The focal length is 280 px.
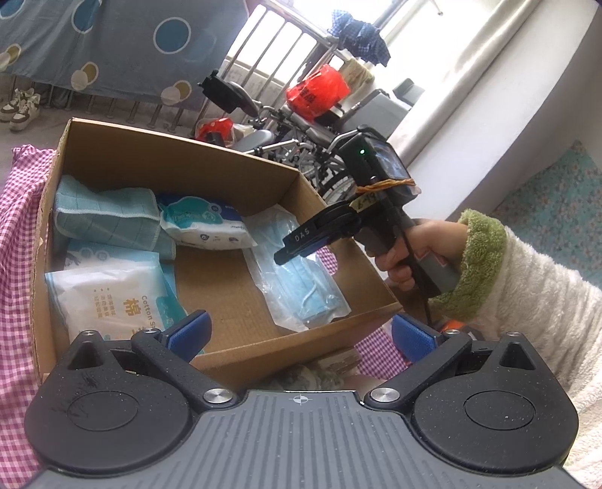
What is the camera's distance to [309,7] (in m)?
1.285

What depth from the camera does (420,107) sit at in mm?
992

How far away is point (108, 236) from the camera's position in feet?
0.774

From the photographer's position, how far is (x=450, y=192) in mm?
911

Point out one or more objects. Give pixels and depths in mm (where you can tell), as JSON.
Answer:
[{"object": "white cotton swab bag", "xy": [109, 297], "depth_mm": 200}, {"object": "blue-white tissue pack", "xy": [203, 222], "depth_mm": 328}, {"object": "folded teal towel", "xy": [102, 214], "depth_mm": 226}, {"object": "pink checked cloth", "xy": [19, 245]}, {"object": "open cardboard box", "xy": [211, 166], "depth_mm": 351}]

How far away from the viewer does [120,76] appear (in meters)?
1.041

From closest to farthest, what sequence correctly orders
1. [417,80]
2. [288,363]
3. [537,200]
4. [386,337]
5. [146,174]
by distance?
[288,363], [146,174], [386,337], [537,200], [417,80]

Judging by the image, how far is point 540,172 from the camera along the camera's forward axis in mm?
1024

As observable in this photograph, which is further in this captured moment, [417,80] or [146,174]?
[417,80]

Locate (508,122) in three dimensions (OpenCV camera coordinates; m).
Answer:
(0.730, -0.443, 0.728)

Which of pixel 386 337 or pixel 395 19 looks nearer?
pixel 386 337

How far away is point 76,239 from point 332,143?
1.105m

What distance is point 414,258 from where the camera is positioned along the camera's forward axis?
270 millimetres

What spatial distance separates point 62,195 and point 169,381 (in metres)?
0.246

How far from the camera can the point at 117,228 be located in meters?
0.242

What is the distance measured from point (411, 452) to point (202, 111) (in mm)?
1813

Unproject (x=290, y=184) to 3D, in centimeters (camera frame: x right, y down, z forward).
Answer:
(-2.0, -10.4, 45.8)

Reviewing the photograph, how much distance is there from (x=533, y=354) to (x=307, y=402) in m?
0.073
